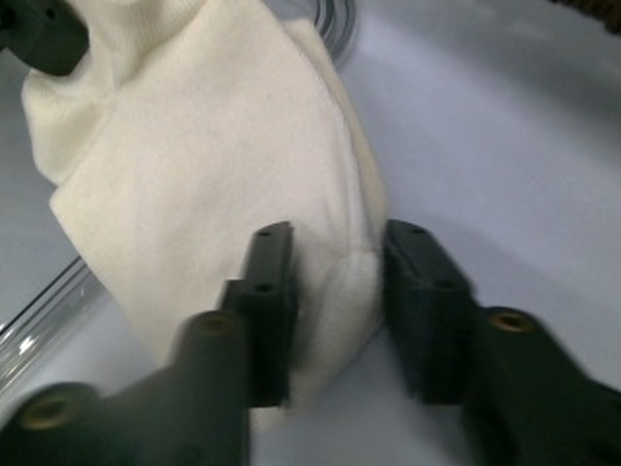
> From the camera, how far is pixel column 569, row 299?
10.1 centimetres
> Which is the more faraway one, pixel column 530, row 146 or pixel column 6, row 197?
pixel column 6, row 197
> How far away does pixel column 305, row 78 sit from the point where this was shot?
10.0 centimetres
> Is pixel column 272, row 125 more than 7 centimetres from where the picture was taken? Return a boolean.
true
